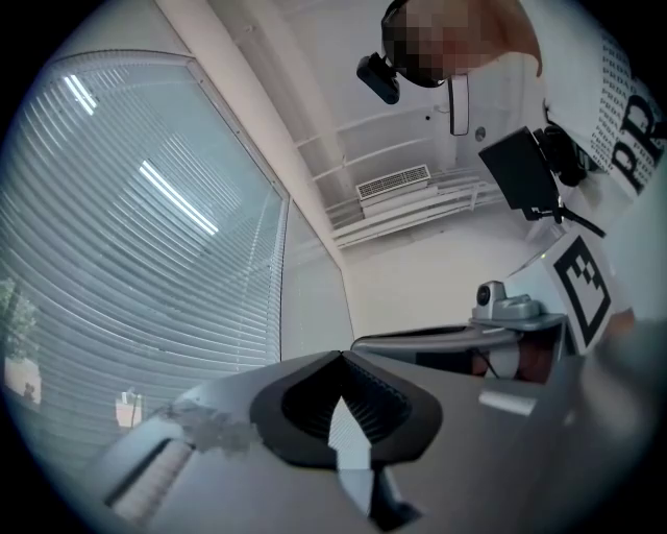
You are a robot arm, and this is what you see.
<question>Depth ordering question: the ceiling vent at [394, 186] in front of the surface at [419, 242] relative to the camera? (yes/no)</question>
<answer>Yes</answer>
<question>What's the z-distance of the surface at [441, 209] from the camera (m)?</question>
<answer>1.99</answer>
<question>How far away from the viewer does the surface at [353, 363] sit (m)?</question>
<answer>0.09</answer>
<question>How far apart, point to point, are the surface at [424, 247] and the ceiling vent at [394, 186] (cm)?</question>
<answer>103</answer>
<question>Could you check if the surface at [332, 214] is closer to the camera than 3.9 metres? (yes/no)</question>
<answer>Yes</answer>
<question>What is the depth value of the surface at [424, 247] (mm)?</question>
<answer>2215</answer>
